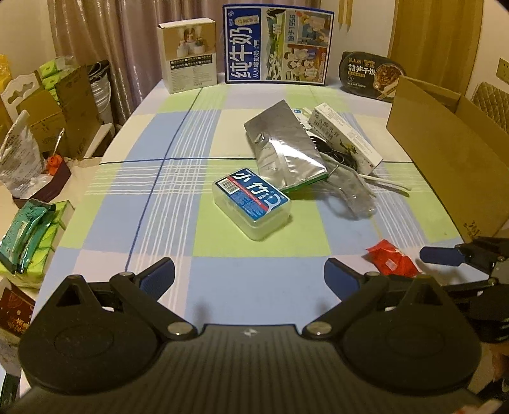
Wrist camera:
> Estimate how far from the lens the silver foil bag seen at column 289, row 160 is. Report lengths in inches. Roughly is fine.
Maybe 12 in.
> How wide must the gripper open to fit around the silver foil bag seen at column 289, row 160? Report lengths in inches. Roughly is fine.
It's about 3 in across.
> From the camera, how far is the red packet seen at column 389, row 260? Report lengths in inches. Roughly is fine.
8 in, roughly.
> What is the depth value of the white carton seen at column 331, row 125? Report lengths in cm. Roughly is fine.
32 cm.
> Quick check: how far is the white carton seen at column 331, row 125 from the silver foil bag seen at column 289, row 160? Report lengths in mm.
Roughly 96 mm.
